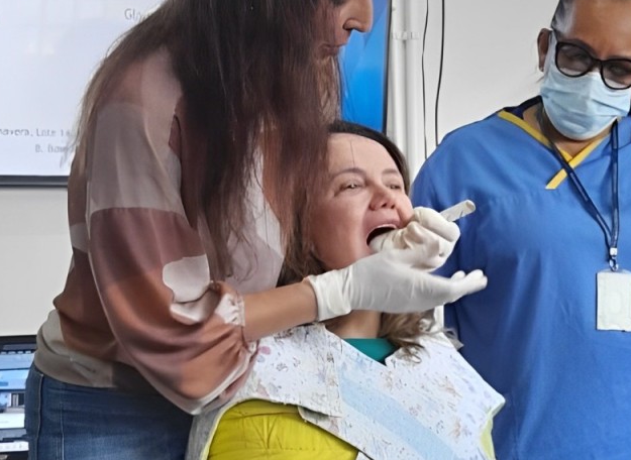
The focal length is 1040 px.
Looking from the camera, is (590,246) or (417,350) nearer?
(417,350)

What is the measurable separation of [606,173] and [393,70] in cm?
111

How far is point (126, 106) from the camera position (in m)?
0.99

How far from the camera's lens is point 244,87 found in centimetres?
102

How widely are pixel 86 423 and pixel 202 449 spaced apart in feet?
0.40

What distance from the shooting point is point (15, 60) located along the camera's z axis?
7.09 ft

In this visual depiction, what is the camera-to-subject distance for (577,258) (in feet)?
5.07

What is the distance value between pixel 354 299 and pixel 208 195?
19 centimetres

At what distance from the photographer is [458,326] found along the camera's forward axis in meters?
1.66

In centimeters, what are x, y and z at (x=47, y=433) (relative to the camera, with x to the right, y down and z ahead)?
(-28, 21, 110)

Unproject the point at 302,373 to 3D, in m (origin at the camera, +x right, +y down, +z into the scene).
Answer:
(-0.01, 0.16, 1.15)

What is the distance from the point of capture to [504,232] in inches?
61.7

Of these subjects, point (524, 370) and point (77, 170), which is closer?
point (77, 170)

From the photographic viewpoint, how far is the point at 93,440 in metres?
1.07

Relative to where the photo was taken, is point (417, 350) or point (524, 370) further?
point (524, 370)

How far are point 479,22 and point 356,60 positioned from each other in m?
0.44

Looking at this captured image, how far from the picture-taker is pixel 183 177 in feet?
3.35

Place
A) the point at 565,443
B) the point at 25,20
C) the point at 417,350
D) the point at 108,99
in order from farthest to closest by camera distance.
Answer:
1. the point at 25,20
2. the point at 565,443
3. the point at 417,350
4. the point at 108,99

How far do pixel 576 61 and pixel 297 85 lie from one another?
718mm

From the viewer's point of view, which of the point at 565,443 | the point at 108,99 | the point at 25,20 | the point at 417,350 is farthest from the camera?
the point at 25,20

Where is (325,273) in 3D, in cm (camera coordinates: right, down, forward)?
(1, 5, 110)

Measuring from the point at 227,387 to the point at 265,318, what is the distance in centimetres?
8

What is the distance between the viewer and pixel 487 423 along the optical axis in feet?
4.19
